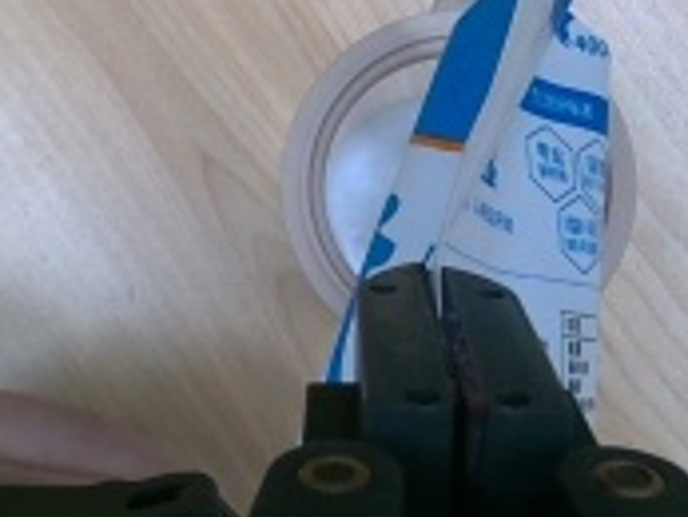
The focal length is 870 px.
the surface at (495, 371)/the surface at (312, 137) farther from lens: surface at (312, 137)
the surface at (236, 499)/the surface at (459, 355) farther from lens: surface at (236, 499)
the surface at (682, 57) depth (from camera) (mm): 284
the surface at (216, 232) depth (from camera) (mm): 288
